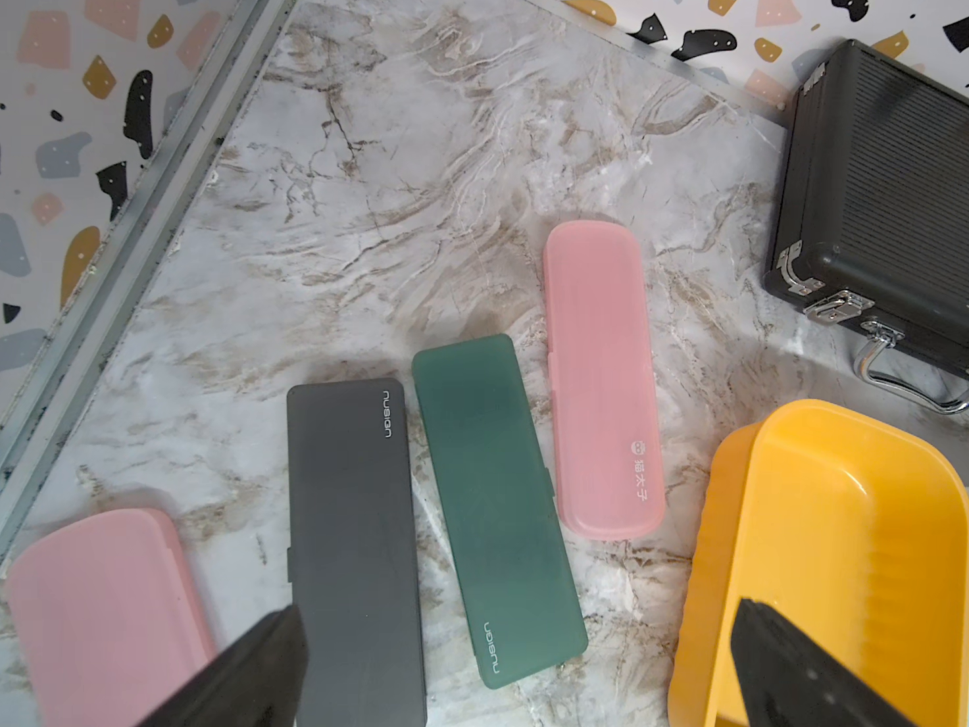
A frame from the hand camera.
Question: Where, left or right, would the black case located at (949, 229) be in a left-right mirrored copy of the picture?
Answer: left

Question: Does moving the yellow tub located at (844, 498) to the image centre require decreasing its x-coordinate?
Answer: yes

